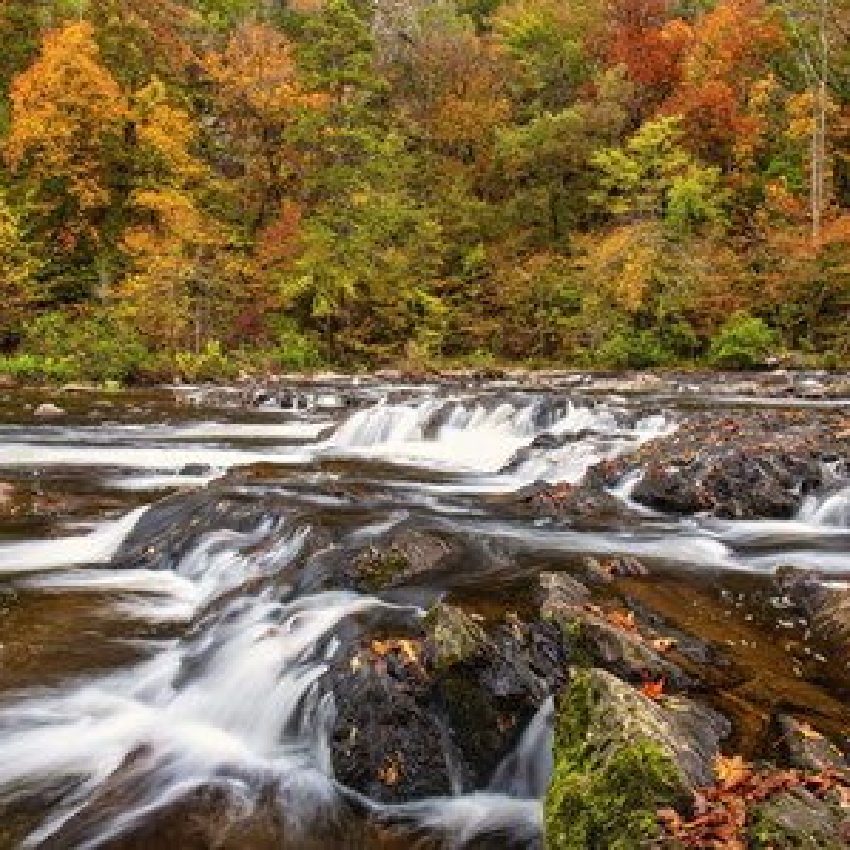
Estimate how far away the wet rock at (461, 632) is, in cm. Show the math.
Edge pixels: (445, 601), (445, 670)
Actual size ≈ 31.8 cm
Size in pixels = 670 - 601 = 69 px
Focal length ≈ 790 px
Distance = focal length · actual size / size in pixels = 790 · 31.8 / 69 = 364.1 cm
